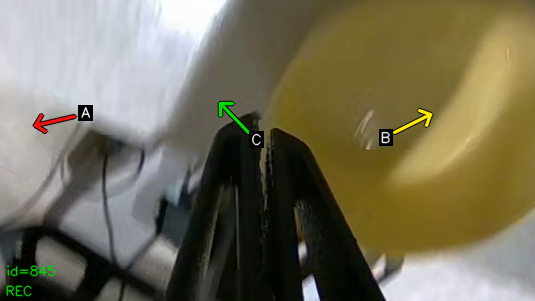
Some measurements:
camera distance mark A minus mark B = 93.1 cm.
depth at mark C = 30.4 cm.
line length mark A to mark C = 105.0 cm.
